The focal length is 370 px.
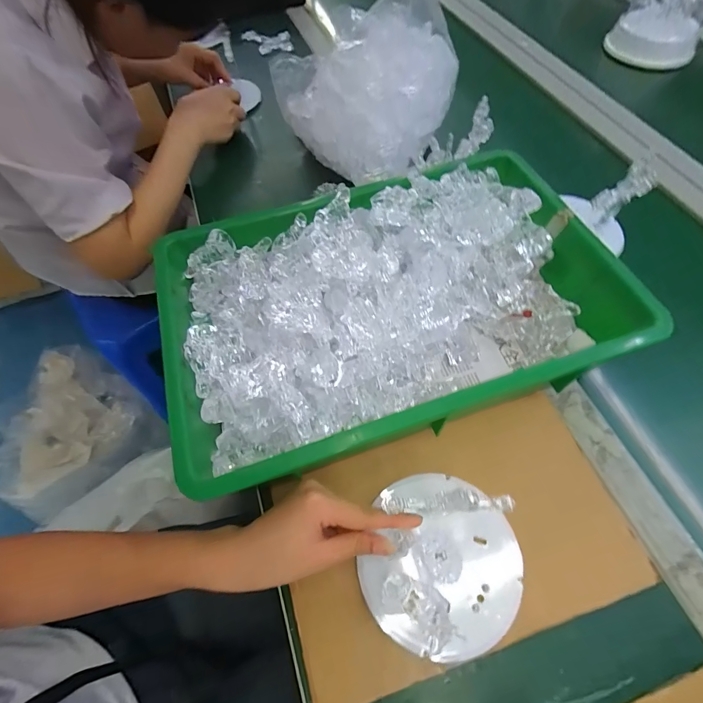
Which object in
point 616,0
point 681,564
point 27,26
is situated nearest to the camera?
point 681,564

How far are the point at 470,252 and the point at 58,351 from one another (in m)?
1.29

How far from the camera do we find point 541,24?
1119mm

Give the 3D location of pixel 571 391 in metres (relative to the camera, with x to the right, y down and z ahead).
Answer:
(0.225, 0.041, 0.379)

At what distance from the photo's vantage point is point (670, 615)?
284 mm

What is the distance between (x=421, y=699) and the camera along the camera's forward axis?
269 mm

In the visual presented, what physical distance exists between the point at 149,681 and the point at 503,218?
0.56 m

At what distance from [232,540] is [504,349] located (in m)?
0.32

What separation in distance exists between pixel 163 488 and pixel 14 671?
29.6 cm

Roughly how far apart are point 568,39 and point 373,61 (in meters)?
1.16

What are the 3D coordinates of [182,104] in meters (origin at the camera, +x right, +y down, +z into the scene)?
(-0.237, -0.347, 0.518)

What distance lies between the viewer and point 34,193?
42.4cm

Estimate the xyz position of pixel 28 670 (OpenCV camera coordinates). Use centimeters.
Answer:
(-26.7, 26.4, 30.5)

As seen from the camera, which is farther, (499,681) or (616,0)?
(616,0)

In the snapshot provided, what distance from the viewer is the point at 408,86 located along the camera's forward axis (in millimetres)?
448

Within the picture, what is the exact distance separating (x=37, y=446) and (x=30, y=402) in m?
0.14

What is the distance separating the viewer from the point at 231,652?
0.39m

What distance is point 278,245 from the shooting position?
406mm

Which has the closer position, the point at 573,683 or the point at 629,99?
the point at 573,683

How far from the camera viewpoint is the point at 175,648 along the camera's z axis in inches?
14.56

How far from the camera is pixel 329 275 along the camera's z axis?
0.37 metres

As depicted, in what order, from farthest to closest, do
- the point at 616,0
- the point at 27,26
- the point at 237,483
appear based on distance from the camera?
1. the point at 616,0
2. the point at 27,26
3. the point at 237,483
